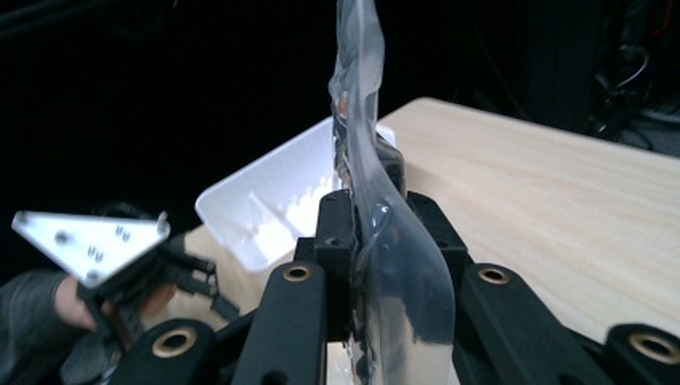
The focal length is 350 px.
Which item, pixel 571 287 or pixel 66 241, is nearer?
pixel 66 241

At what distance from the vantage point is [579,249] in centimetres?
32.7

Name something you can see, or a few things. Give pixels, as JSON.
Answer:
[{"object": "film", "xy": [377, 241]}]

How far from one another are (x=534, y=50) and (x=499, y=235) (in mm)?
1166

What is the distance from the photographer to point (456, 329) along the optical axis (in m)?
0.075

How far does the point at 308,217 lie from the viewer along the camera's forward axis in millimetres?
487

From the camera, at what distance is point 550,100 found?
129.7cm

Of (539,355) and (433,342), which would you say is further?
(433,342)

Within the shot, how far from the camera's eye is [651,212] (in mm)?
335

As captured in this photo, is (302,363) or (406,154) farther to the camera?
(406,154)

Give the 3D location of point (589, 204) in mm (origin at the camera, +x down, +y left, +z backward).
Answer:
(12, -265, -364)

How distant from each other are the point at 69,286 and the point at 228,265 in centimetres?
17.3

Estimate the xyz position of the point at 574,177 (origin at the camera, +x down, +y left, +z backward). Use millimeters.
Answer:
(-19, -275, -402)

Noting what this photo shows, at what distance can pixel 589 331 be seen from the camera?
0.269 meters

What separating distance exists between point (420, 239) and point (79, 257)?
0.918ft

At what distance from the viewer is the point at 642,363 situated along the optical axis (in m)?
0.053

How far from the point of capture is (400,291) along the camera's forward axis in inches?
2.95

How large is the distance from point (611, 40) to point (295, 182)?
1.436m
